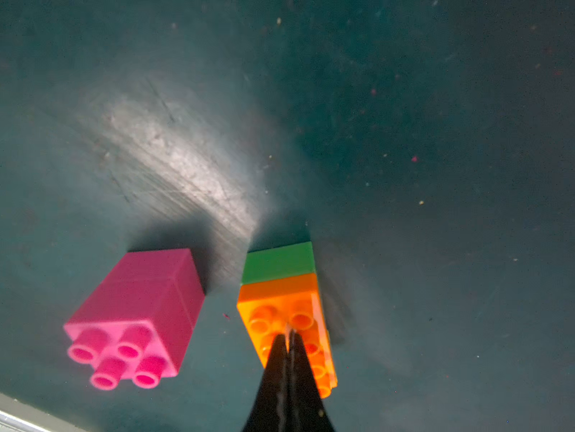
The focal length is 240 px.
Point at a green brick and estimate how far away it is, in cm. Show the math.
Pixel: (286, 261)
Opposite edges: (243, 269), (313, 256)
Apparent size = √((313 − 243)² + (269 − 256)²) = 71 px
Physical size ≈ 3.2 cm
Depth = focal length × physical size / apparent size = 240 × 3.2 / 71 = 10.8 cm
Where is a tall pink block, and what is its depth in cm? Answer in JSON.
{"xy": [130, 327], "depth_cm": 8.5}
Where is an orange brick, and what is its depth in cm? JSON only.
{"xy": [279, 305], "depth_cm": 9.2}
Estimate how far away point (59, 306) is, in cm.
13.7
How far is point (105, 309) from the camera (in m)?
0.088
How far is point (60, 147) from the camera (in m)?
0.097
